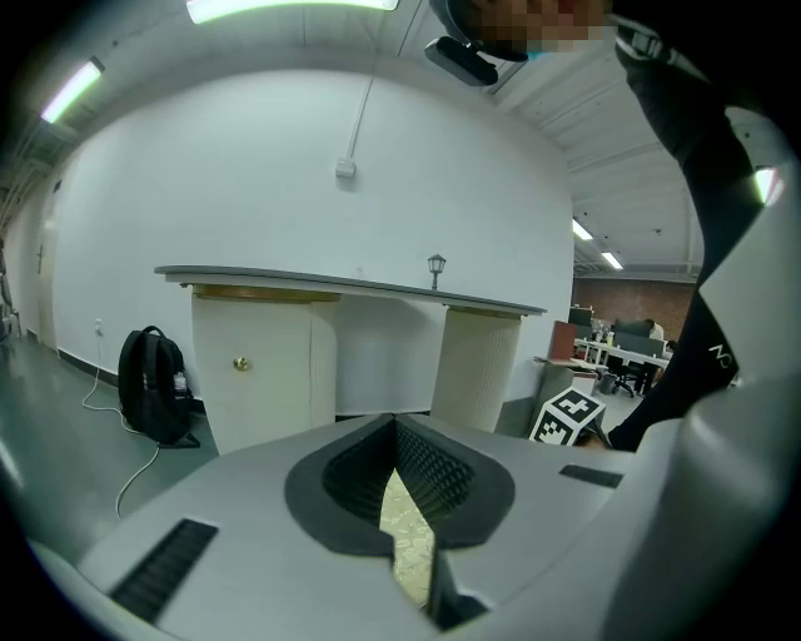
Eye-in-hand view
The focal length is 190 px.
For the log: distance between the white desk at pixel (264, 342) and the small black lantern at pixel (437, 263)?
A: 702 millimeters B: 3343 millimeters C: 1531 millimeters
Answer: A: 702 millimeters
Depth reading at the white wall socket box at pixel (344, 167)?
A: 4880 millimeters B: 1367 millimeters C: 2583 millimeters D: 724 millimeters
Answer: D: 724 millimeters
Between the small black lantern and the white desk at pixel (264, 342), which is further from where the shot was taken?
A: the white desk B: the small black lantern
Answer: B: the small black lantern
